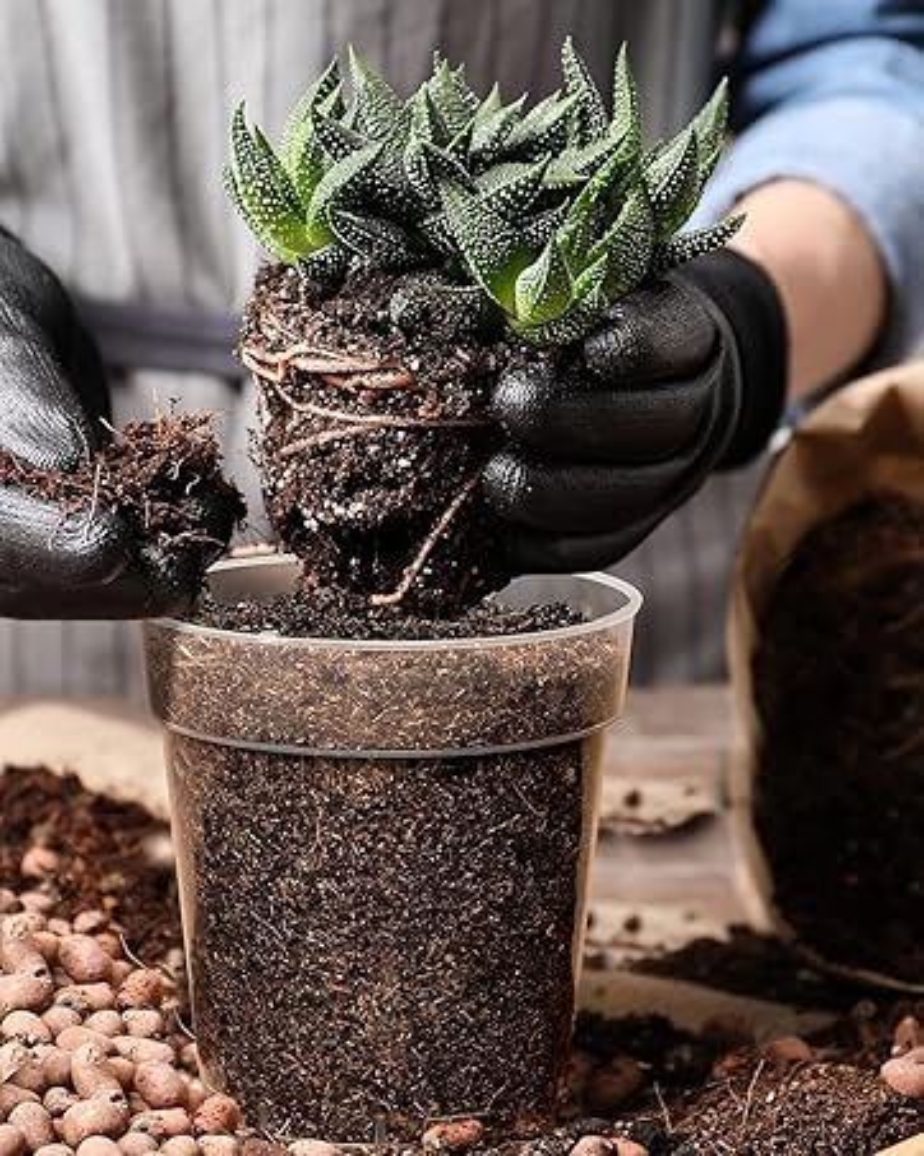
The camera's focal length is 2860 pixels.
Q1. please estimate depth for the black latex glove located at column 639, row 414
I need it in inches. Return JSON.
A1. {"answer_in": 32.3}

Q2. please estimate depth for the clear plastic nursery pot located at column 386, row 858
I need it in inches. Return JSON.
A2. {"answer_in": 31.2}

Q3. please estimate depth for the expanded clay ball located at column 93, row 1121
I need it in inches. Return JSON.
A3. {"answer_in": 30.3}

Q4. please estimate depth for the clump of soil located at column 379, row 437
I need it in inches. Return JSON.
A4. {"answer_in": 31.0}

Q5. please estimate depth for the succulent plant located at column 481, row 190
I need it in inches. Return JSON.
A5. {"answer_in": 30.6}

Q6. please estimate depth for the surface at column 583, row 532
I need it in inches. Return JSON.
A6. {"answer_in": 33.1}

